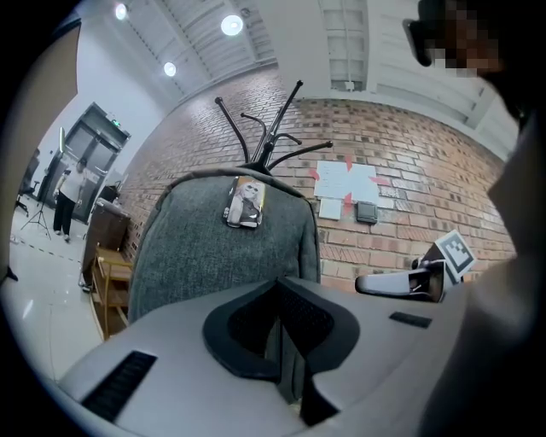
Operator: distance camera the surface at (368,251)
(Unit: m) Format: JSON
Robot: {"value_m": 0.430}
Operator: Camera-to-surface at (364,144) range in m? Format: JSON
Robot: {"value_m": 0.596}
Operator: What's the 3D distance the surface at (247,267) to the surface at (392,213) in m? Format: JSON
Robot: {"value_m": 0.637}
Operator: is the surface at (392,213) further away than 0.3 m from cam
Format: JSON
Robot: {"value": true}
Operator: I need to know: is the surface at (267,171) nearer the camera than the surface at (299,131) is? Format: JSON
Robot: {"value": true}
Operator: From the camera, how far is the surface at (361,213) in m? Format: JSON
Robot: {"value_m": 0.483}
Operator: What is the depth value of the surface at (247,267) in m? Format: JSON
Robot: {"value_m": 0.127}
